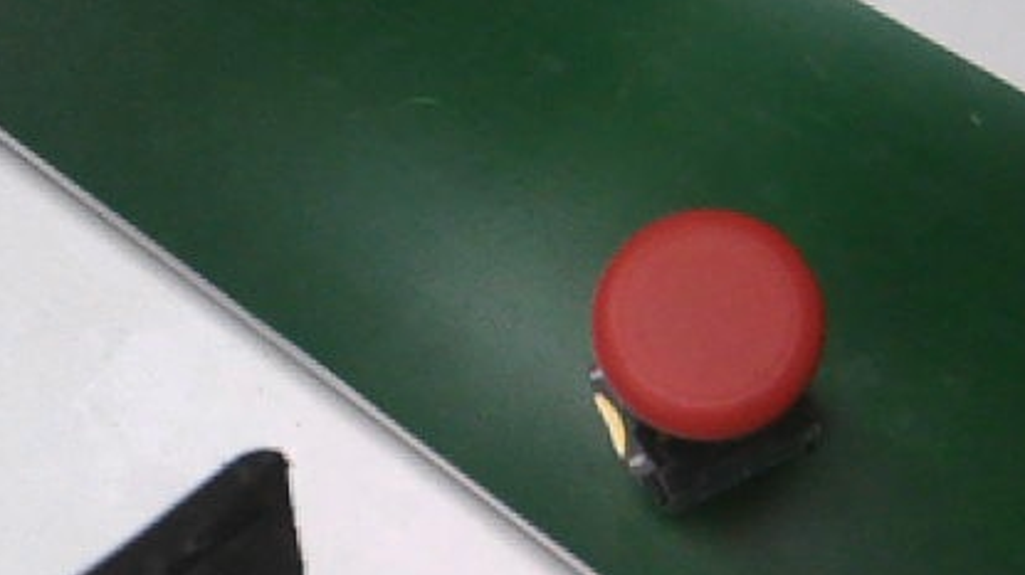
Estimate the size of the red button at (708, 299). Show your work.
True size: about 4.1 cm
Opposite edges: (708, 210), (708, 440)
Apparent size = 440 - 210 = 230 px
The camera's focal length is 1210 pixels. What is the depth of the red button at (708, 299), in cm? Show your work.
Depth = focal length * true size / apparent size = 1210 * 4.1 / 230 = 21.6 cm
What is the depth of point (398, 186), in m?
0.29
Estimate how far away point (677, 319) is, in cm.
21.0
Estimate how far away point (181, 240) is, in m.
0.29
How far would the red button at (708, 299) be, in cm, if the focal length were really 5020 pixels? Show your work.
Depth = focal length * true size / apparent size = 5020 * 4.1 / 230 = 89.5 cm
